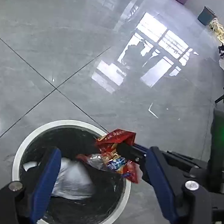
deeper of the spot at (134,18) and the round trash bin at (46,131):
the spot at (134,18)
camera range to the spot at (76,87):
809 millimetres
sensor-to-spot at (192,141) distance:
977 millimetres
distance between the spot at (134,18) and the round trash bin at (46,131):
1433 millimetres
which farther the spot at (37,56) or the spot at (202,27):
the spot at (202,27)
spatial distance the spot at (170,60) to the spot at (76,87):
846 millimetres
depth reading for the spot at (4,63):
696 millimetres
